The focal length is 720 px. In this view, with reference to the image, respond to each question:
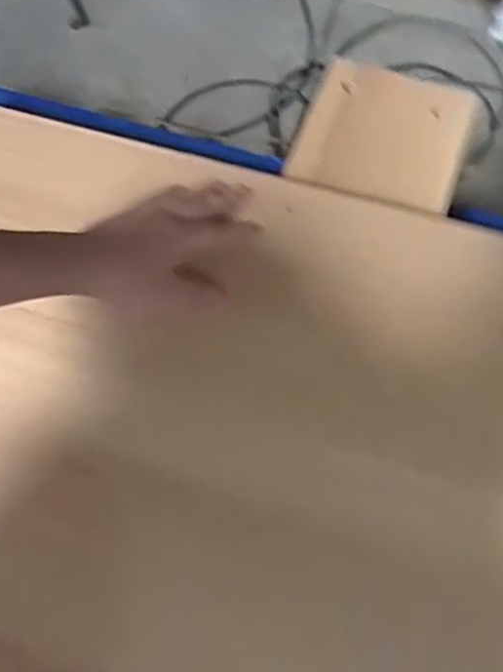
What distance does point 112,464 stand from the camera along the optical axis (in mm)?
582

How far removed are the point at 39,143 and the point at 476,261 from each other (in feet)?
1.343

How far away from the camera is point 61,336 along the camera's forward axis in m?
0.605

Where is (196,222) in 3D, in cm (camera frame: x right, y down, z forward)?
(-4.4, -9.4, 57.8)

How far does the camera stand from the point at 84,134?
26.02 inches

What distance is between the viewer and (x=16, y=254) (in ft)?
1.607

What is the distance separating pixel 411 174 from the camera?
2.319ft

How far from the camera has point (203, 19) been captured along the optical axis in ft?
4.900

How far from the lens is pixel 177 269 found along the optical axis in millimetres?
577

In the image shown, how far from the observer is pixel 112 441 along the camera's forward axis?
1.916 feet

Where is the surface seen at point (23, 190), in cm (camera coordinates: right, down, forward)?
(-20.8, -13.8, 66.8)

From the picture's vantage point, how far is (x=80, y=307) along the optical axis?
23.65 inches

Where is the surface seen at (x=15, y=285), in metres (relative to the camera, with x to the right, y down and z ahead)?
(-0.154, -0.038, 0.491)
